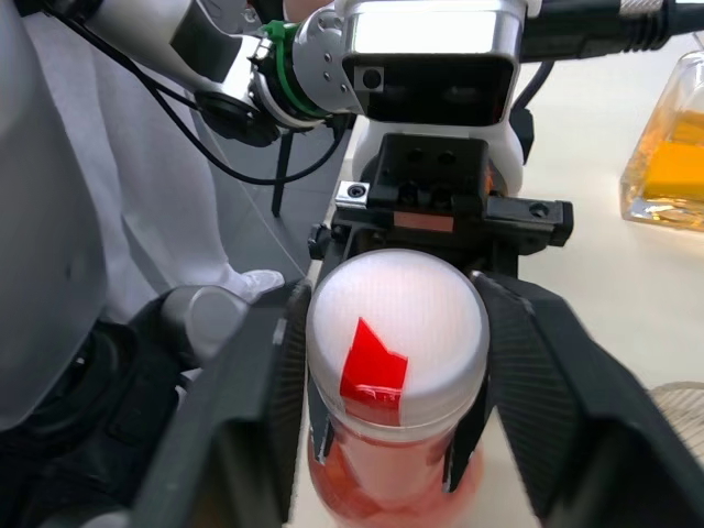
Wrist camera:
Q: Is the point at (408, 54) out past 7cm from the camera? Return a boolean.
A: true
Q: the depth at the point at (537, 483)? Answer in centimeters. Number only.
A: 6.8
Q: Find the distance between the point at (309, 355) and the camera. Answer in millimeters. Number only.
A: 91
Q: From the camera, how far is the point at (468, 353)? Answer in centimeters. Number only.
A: 8.2
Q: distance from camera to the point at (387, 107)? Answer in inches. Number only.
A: 4.7
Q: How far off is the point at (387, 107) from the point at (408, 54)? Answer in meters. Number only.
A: 0.023
